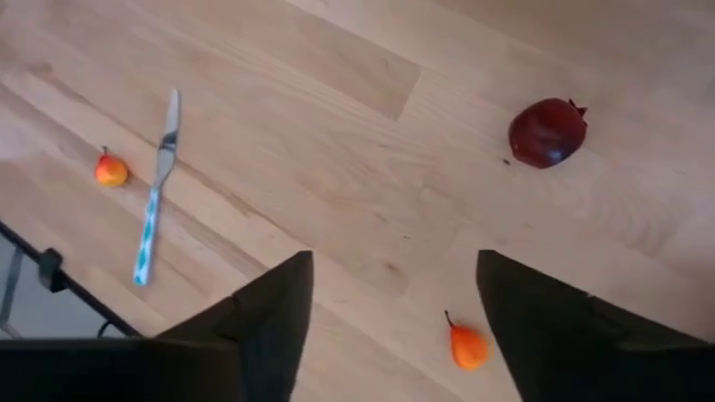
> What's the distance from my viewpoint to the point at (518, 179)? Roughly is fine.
I'd say 28 centimeters.
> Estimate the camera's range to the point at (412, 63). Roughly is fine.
The point at (412, 63) sits about 30 centimeters away.
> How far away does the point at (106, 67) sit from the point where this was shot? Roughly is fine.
The camera is 40 centimeters from the point at (106, 67).
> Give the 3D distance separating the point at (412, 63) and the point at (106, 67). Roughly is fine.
Just about 35 centimeters.
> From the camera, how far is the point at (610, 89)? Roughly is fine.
Its depth is about 25 centimeters.
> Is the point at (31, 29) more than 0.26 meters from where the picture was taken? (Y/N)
Y.
